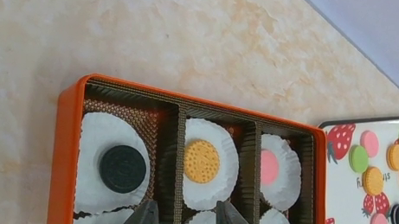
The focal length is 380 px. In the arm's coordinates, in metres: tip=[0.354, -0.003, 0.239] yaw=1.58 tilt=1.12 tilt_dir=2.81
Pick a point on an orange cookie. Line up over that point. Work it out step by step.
Orange cookie: at (201, 161)
Spot straight below the gripper: (42, 211)
Gap right in the image ≈ 0.163 m
Gap up in the image ≈ 0.056 m
Image right, in the arm's axes = (cos(yaw), sin(yaw)) = (cos(1.58), sin(1.58)) = (-0.009, 1.000)
Image up, in the arm's axes = (-sin(yaw), cos(yaw)) = (-1.000, -0.009)
Move = gap right · image right + gap up · image up = 0.163 · (-0.009, 1.000) + 0.056 · (-1.000, -0.009) = (-0.057, 0.162) m
New position = tip + move = (0.354, -0.003) + (-0.057, 0.162) = (0.297, 0.159) m
Distance to move = √((-0.057)² + 0.162²) = 0.172 m
Lined up to begin with (within 0.02 m)? 0.172 ≥ 0.02, so no
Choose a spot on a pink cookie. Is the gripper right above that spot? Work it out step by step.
Pink cookie: at (269, 166)
Spot straight below the gripper: (42, 211)
Gap right in the image ≈ 0.273 m
Gap up in the image ≈ 0.058 m
Image right, in the arm's axes = (cos(yaw), sin(yaw)) = (cos(1.58), sin(1.58)) = (-0.009, 1.000)
Image up, in the arm's axes = (-sin(yaw), cos(yaw)) = (-1.000, -0.009)
Move = gap right · image right + gap up · image up = 0.273 · (-0.009, 1.000) + 0.058 · (-1.000, -0.009) = (-0.060, 0.272) m
New position = tip + move = (0.354, -0.003) + (-0.060, 0.272) = (0.294, 0.269) m
Distance to move = √((-0.060)² + 0.272²) = 0.279 m
Lined up (within 0.02 m)? 0.279 ≥ 0.02, so no
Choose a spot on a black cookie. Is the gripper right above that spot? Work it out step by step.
Black cookie: at (121, 169)
Spot straight below the gripper: (42, 211)
Gap right in the image ≈ 0.068 m
Gap up in the image ≈ 0.039 m
Image right, in the arm's axes = (cos(yaw), sin(yaw)) = (cos(1.58), sin(1.58)) = (-0.009, 1.000)
Image up, in the arm's axes = (-sin(yaw), cos(yaw)) = (-1.000, -0.009)
Move = gap right · image right + gap up · image up = 0.068 · (-0.009, 1.000) + 0.039 · (-1.000, -0.009) = (-0.040, 0.068) m
New position = tip + move = (0.354, -0.003) + (-0.040, 0.068) = (0.314, 0.065) m
Distance to move = √((-0.040)² + 0.068²) = 0.079 m
Lined up (within 0.02 m)? 0.079 ≥ 0.02, so no
